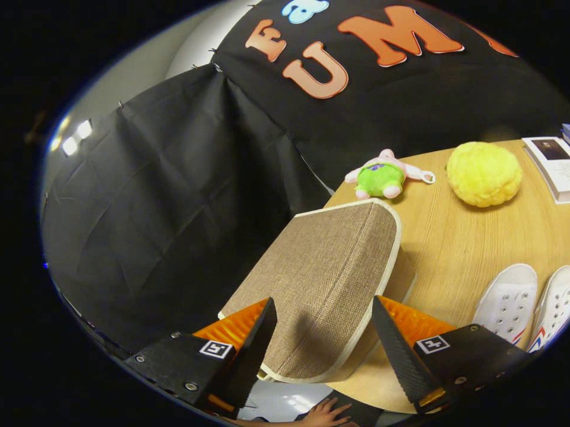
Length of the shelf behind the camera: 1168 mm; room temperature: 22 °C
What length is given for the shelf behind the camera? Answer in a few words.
1168 mm
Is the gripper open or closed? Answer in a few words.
It is open.
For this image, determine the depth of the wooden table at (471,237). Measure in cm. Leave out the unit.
22.7
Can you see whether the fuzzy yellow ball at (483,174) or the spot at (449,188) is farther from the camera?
spot at (449,188)
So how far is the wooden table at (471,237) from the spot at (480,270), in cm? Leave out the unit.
8.3
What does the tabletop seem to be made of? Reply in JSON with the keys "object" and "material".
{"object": "tabletop", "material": "wood or wood-effect laminate"}
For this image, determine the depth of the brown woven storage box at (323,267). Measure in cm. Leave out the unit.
18.9
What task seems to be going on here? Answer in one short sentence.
The gripper seems to be reaching for the brown fabric-covered box on the table.
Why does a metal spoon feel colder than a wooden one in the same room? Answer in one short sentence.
Metal conducts heat away from your hand faster than wood does.
